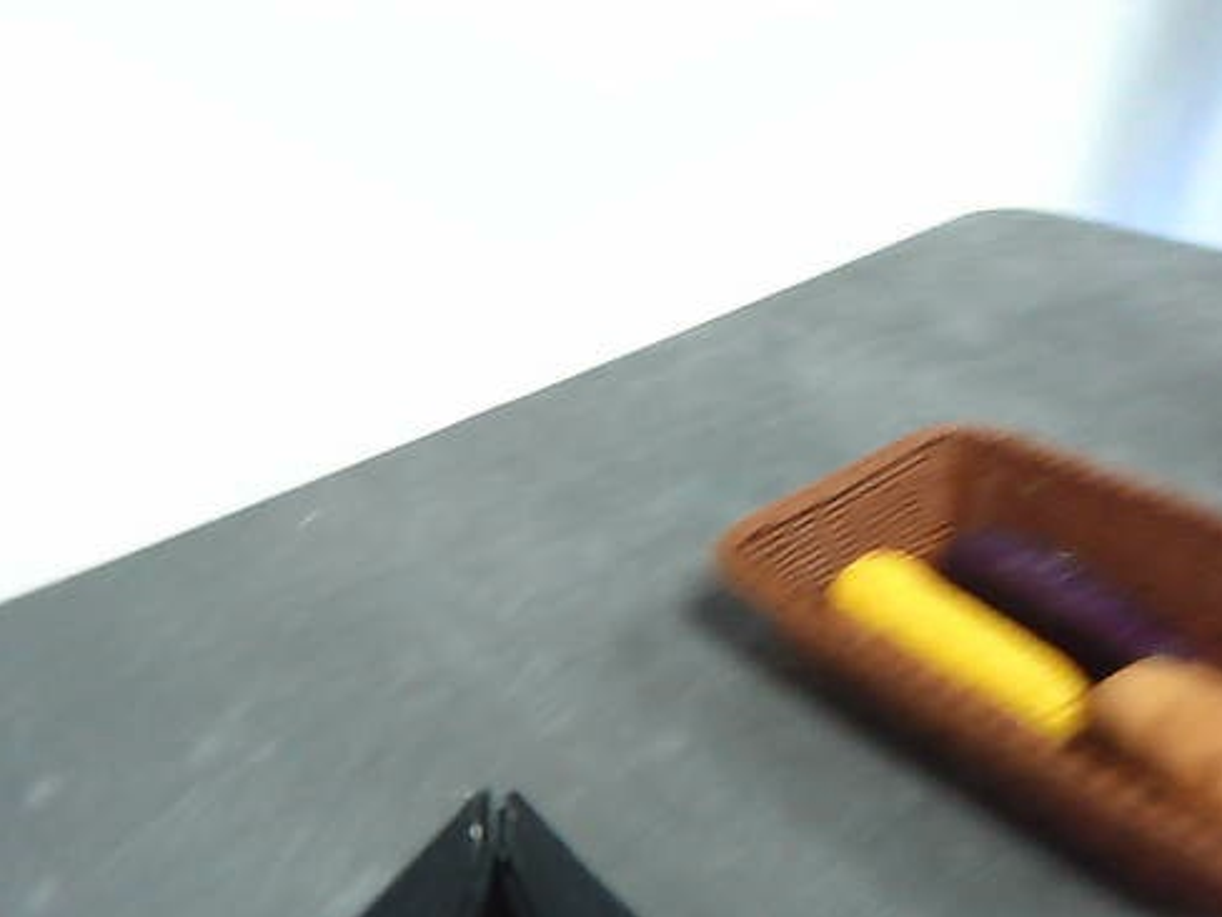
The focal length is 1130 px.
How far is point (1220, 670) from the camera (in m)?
0.517
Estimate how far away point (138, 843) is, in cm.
52.5
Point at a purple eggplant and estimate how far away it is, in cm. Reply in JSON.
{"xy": [1035, 582], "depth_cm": 52.5}
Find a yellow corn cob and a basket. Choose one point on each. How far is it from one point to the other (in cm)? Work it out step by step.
Yellow corn cob: pixel (885, 590), depth ≈ 54.0 cm
Basket: pixel (1195, 564), depth ≈ 51.9 cm
Difference in the image plane ≈ 13.4 cm
Depth difference = 54.0 − 51.9 = 2.1 cm
Distance = √(difference in the image plane² + depth difference²) = √(13.4² + 2.1²) = 13.6 cm
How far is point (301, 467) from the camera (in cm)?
78.1
